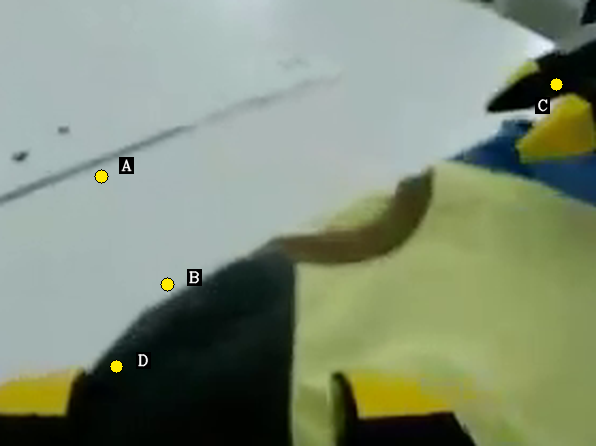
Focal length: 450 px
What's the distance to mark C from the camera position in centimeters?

approximately 24.2 cm

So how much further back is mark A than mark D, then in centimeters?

approximately 8.4 cm

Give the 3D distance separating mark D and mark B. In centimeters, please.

approximately 4.9 cm

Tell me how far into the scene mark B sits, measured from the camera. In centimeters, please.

approximately 18.1 cm

